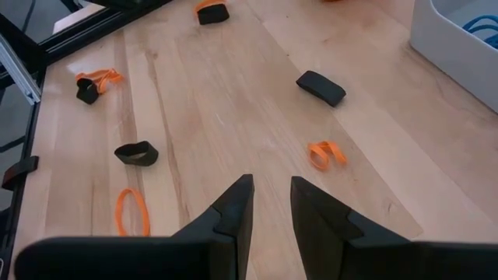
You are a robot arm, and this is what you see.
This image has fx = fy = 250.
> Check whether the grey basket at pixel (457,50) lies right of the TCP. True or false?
True
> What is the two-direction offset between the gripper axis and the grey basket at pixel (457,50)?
Right by 7.2 inches, up by 2.1 inches
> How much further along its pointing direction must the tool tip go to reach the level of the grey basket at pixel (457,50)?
About 6.0 inches
